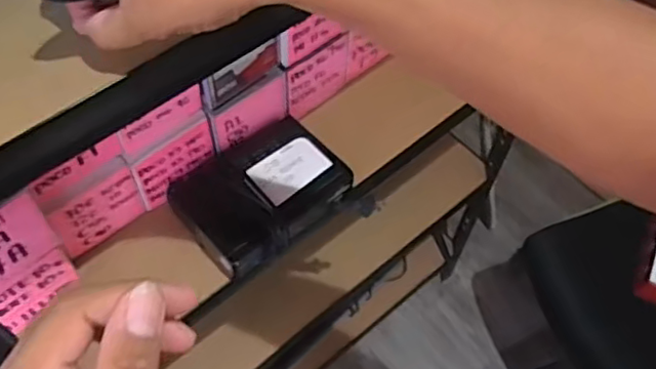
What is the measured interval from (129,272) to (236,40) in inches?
13.85

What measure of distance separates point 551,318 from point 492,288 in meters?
0.500

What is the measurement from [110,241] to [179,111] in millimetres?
168

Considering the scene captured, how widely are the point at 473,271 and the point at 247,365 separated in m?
0.777

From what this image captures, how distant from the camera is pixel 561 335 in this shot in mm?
1082

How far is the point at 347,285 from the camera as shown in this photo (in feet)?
3.385

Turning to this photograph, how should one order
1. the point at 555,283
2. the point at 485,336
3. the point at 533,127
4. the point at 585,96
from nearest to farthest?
the point at 585,96
the point at 533,127
the point at 555,283
the point at 485,336

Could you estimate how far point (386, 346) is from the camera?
1.463 metres

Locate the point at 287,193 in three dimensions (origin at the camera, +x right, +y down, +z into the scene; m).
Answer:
(-0.043, 0.009, 0.686)

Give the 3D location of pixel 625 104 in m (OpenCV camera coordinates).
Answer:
(0.132, -0.036, 0.288)

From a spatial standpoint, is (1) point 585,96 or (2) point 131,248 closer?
(1) point 585,96

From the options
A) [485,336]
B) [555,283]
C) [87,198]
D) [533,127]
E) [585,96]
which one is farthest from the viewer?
[485,336]

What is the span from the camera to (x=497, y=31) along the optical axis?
292 mm

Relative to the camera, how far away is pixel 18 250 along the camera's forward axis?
553mm

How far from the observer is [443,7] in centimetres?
29.4

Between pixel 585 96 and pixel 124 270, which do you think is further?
pixel 124 270

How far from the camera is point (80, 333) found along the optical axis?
0.256m

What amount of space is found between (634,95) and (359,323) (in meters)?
1.111

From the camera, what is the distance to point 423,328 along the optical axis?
1.499m

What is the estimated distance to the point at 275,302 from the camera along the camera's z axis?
1.027 m

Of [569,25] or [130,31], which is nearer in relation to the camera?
[569,25]

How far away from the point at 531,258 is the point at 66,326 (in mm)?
944

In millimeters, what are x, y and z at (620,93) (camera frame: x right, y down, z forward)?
(130, -40, 290)
